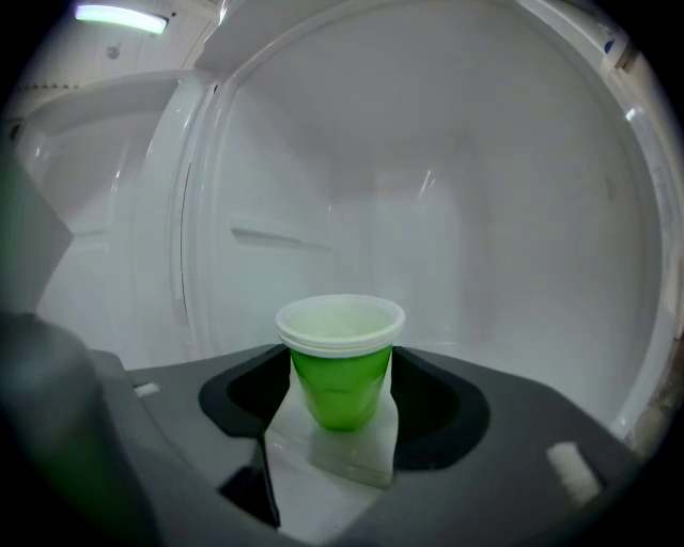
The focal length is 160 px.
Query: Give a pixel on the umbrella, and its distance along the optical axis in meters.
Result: Not in the image.
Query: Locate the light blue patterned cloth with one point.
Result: Not in the image.
Query: How far back from the lens is the point at 335,255 in meters? Round it.
Result: 0.22 metres.
Query: From this vantage point, how far off is the point at 340,356 in meters? Round it.
Result: 0.06 metres.
